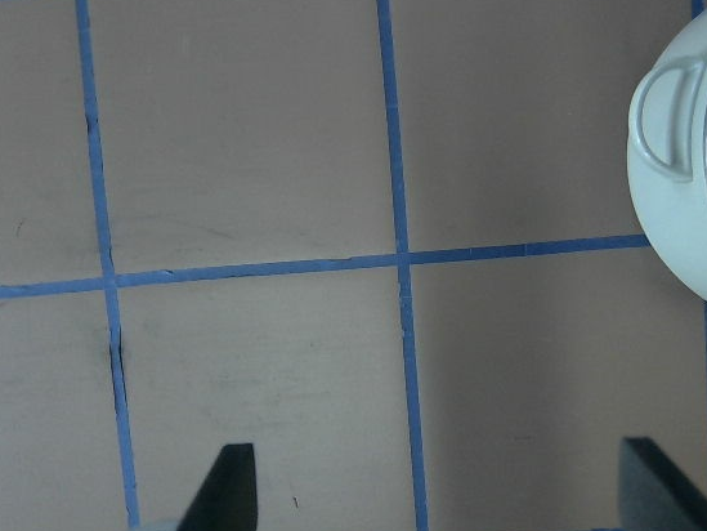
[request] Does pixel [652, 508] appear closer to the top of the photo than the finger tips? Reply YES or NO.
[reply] NO.
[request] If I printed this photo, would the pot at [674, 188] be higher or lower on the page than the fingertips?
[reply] The pot at [674, 188] is higher in the photo.
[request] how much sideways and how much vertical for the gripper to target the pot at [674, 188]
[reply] Needs 0.164 metres to the right and 0.067 metres up to point at the pot.
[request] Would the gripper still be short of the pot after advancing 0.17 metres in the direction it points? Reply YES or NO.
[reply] YES
